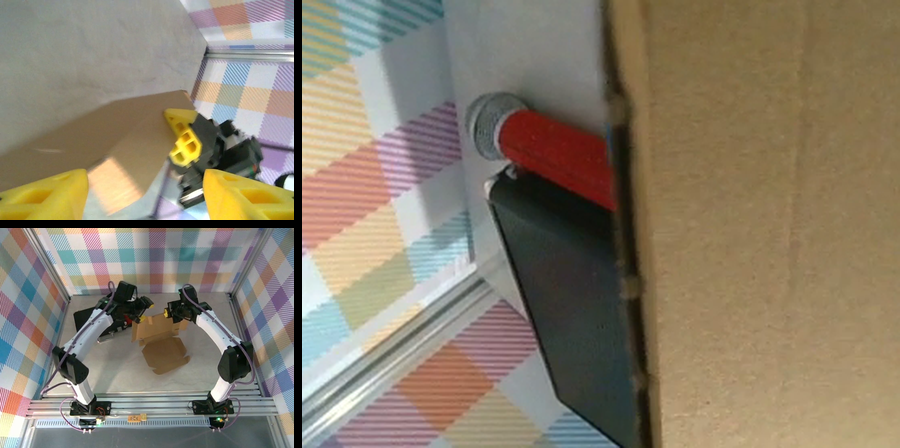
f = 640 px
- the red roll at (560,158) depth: 428 millimetres
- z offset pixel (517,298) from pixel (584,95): 345 millimetres
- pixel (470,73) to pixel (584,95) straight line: 141 millimetres
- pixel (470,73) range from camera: 530 millimetres
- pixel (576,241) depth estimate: 420 millimetres
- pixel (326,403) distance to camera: 751 millimetres
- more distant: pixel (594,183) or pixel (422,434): Pixel (422,434)
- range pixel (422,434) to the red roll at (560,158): 488 millimetres
